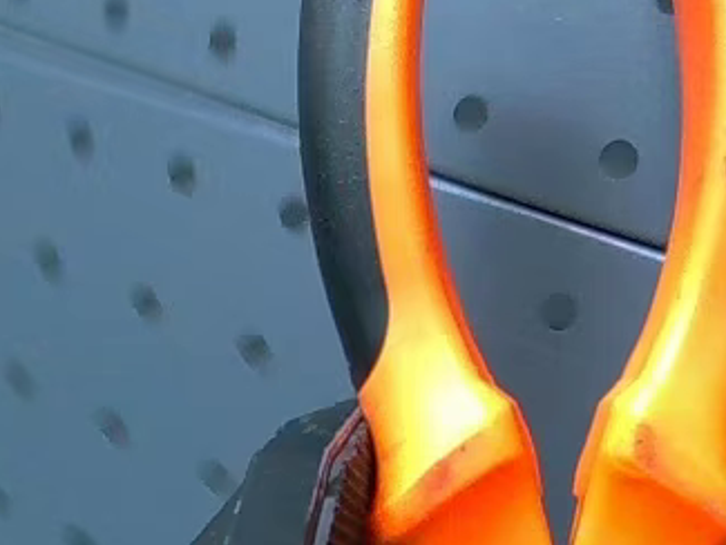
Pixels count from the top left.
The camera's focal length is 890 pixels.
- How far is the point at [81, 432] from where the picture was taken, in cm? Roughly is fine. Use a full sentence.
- The point at [81, 432] lies at roughly 18 cm from the camera.
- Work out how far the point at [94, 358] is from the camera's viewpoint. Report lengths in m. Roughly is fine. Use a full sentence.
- In camera coordinates, the point at [94, 358] has a depth of 0.18 m.
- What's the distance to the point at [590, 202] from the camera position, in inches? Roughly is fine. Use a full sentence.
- The z-distance from the camera to the point at [590, 202] is 5 in.
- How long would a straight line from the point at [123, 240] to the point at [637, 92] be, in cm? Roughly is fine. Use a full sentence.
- Between the point at [123, 240] and the point at [637, 92], the distance is 10 cm.
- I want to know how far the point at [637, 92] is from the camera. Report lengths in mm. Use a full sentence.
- Looking through the camera, the point at [637, 92] is about 137 mm away.
